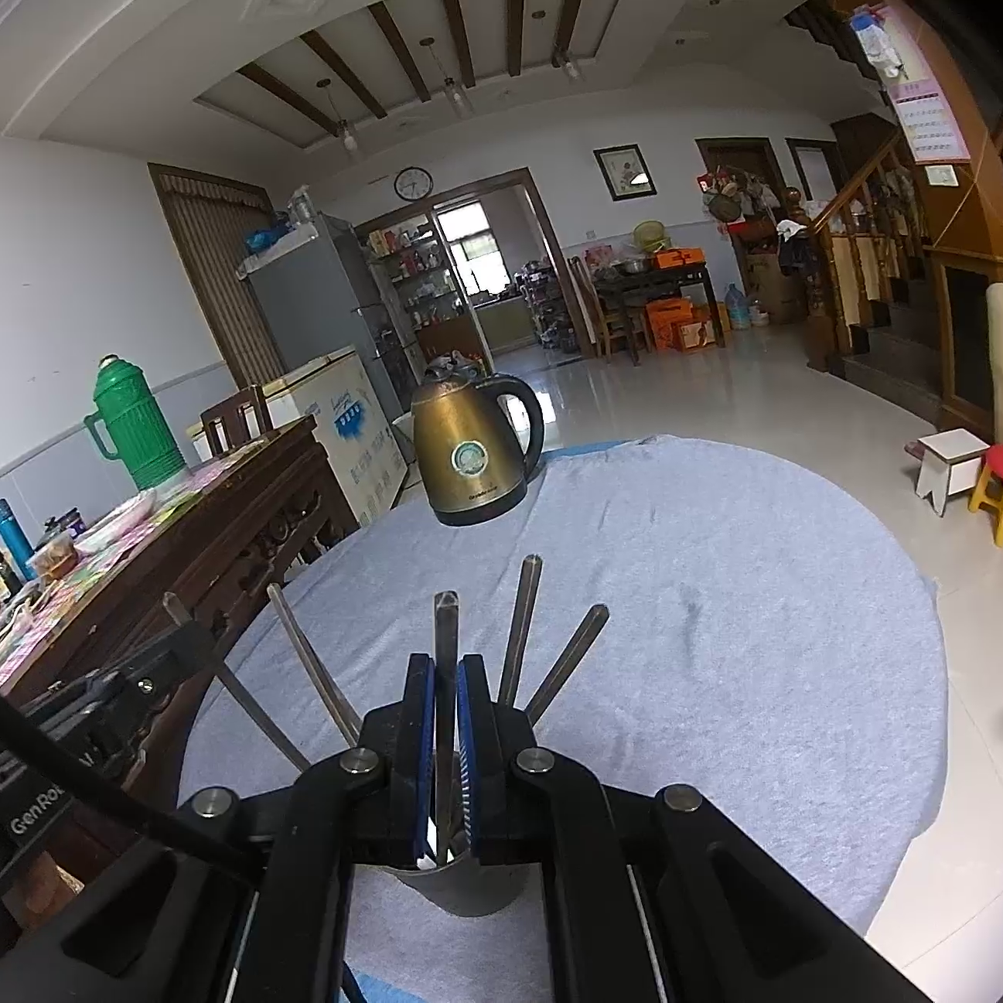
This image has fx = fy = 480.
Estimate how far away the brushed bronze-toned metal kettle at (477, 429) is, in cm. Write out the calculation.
Physical size ≈ 21.3 cm
Endpoints: (467, 376), (495, 516)
Size in pixels = √((495 - 467)² + (516 - 376)²) = 143 px
Distance from the camera = focal length · physical size / size in pixels = 480 · 21.3 / 143 = 71.5 cm
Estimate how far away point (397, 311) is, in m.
3.71
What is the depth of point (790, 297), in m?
3.09
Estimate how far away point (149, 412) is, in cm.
83.7
